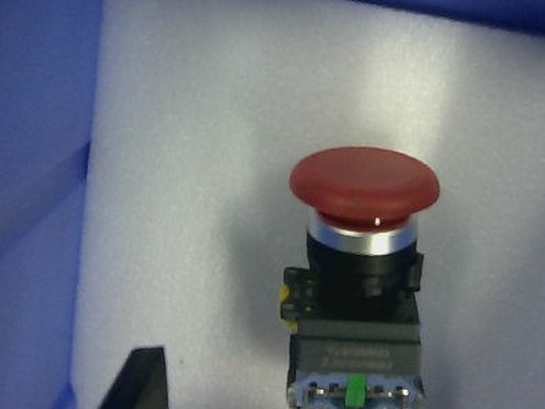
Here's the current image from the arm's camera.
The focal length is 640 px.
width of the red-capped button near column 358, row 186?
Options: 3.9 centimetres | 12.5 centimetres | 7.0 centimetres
3.9 centimetres
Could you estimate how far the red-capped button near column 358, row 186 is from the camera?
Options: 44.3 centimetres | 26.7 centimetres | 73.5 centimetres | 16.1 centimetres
16.1 centimetres
